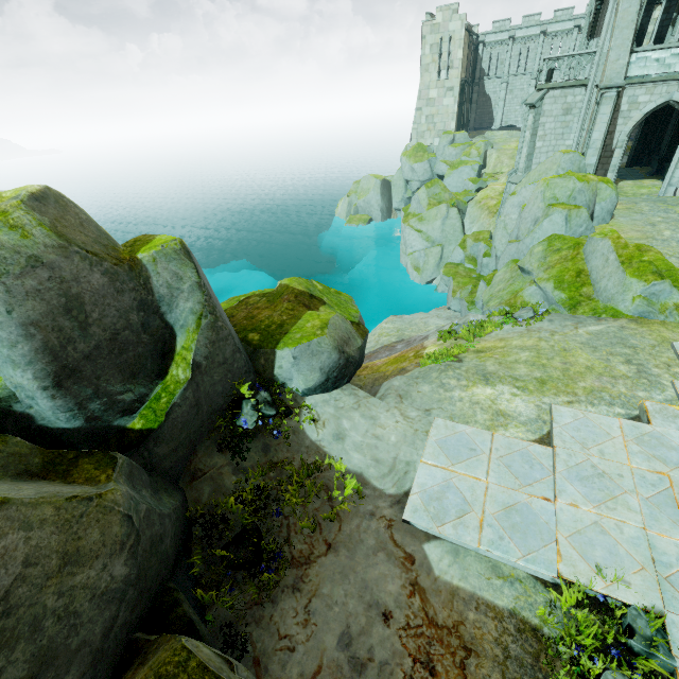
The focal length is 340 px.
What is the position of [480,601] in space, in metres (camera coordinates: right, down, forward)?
(1.92, 3.58, 4.64)

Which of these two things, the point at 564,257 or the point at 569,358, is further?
the point at 564,257

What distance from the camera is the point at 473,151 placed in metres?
40.1

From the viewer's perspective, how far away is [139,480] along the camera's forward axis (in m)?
4.45

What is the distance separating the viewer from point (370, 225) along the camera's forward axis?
4738cm

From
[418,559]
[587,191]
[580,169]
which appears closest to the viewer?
[418,559]

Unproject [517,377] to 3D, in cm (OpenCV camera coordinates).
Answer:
(429, 91, 820)

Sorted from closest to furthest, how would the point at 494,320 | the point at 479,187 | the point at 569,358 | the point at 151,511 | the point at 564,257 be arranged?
the point at 151,511 < the point at 569,358 < the point at 494,320 < the point at 564,257 < the point at 479,187

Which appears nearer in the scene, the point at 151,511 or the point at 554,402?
the point at 151,511

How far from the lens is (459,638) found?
4344 millimetres

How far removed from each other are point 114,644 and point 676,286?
47.6 feet

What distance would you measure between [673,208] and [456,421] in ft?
67.7

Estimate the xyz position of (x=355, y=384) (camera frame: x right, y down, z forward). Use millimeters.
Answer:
(571, 1567, 11797)

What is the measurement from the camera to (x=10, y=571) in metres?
2.69

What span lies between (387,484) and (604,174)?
24.8m

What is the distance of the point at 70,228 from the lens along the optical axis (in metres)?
4.48

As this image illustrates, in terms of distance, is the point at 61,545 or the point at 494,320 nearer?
the point at 61,545

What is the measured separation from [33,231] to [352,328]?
18.7ft

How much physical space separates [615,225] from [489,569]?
18673 mm

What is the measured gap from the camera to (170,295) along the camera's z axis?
209 inches

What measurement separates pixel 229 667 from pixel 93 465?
2612 millimetres

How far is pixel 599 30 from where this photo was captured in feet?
67.4

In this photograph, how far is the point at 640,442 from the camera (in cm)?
618
